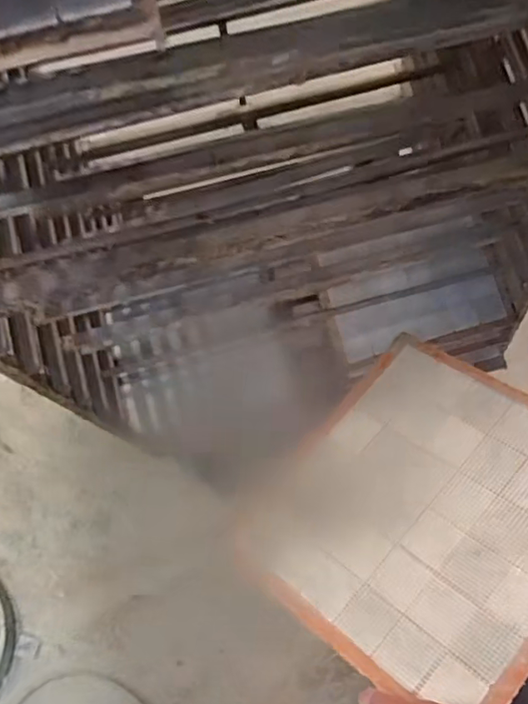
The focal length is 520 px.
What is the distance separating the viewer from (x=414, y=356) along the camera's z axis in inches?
22.66

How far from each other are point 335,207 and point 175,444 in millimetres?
567

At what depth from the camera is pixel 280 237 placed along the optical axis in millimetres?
638

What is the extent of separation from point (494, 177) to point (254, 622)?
91.7 cm

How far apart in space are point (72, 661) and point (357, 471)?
86.2 cm

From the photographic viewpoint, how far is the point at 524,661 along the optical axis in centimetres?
34.2

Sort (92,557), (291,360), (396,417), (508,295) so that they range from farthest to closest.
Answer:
(92,557) > (291,360) > (508,295) > (396,417)

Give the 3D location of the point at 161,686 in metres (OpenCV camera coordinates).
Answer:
(-0.209, 0.676, 0.978)

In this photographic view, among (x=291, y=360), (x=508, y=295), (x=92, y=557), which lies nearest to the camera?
(x=508, y=295)

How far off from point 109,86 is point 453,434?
40.9cm

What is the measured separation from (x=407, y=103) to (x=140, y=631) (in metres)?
1.03

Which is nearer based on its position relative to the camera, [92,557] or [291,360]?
[291,360]

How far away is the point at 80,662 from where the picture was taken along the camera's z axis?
102.5cm

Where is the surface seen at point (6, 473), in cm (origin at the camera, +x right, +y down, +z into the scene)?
(-53.9, 29.2, 125.3)

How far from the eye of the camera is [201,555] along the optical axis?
1.12m

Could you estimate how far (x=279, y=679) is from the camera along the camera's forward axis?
94.6cm

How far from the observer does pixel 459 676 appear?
35.7 centimetres

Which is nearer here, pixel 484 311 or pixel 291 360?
pixel 484 311

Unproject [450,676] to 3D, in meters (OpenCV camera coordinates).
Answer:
(0.152, 0.270, 0.359)

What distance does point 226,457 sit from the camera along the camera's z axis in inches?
40.89

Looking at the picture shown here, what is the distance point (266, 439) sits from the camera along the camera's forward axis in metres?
1.03

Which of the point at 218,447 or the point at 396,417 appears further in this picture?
the point at 218,447

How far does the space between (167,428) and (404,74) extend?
2.220 feet
